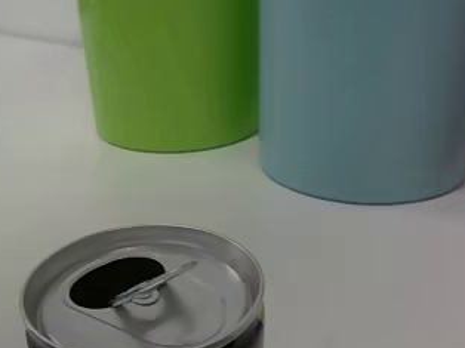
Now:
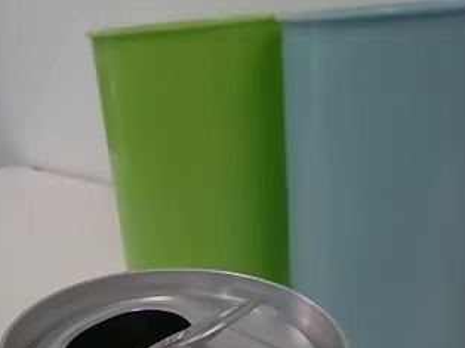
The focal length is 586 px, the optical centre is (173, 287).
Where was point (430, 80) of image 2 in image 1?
out of view
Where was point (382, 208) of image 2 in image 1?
out of view
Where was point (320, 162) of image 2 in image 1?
out of view
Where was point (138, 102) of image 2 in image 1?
out of view
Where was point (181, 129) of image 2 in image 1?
out of view
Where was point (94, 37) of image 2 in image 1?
out of view
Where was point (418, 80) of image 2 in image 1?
out of view
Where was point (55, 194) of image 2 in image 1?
[12, 56]
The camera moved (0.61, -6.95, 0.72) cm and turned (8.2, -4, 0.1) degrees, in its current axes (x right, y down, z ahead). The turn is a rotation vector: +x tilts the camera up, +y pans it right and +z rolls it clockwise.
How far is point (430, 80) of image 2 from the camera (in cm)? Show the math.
In image 1: out of view, so can't triangulate
Estimated depth ≈ 28.1 cm
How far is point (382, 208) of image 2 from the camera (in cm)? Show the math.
In image 1: out of view, so can't triangulate
Estimated depth ≈ 31.8 cm
